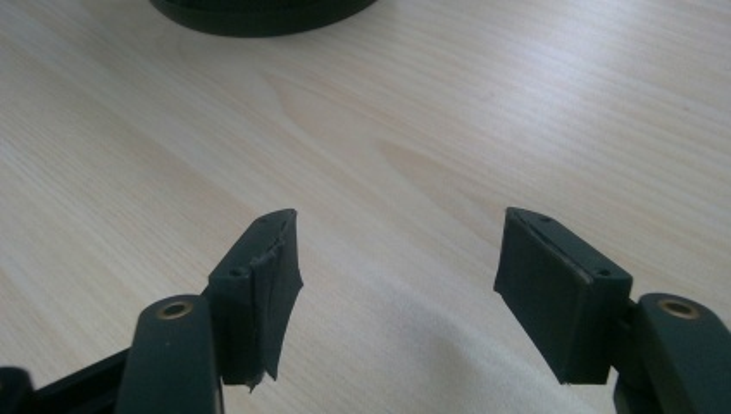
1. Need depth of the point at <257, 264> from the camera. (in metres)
0.073 metres
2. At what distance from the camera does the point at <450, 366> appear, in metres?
0.133 metres
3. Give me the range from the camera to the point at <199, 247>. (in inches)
6.2 inches
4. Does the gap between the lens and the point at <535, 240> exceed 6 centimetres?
yes
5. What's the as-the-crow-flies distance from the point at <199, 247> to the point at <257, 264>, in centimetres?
9.8 centimetres
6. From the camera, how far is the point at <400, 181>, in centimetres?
17.4 centimetres
